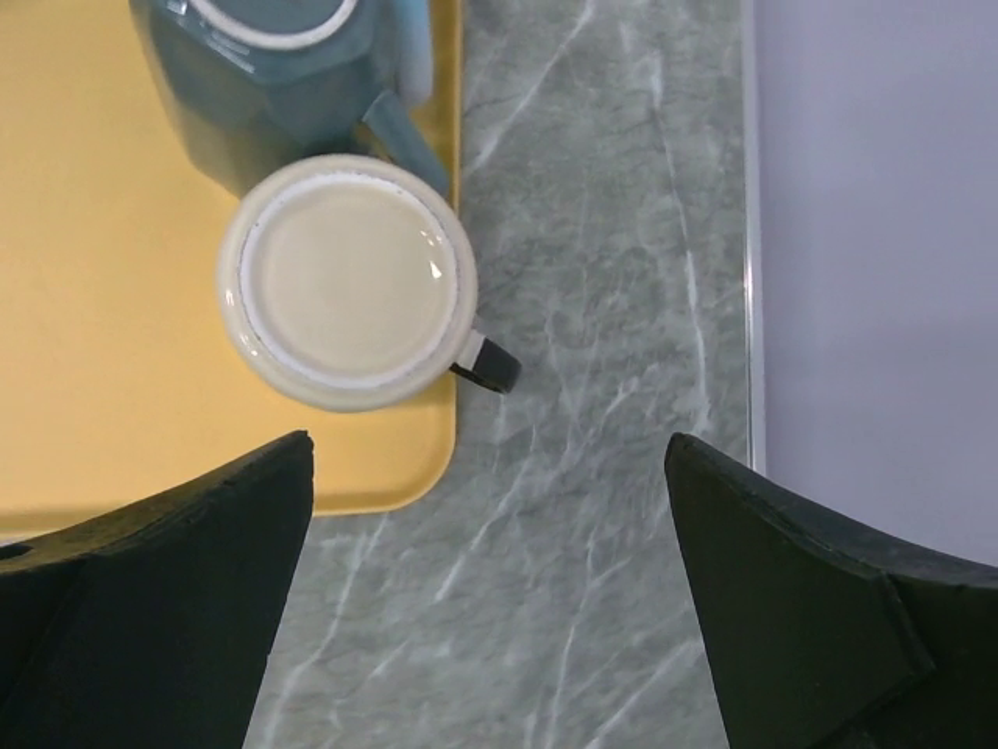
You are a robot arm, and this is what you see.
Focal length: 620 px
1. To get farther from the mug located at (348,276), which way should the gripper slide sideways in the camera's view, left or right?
right
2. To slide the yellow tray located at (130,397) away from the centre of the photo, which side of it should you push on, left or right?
right
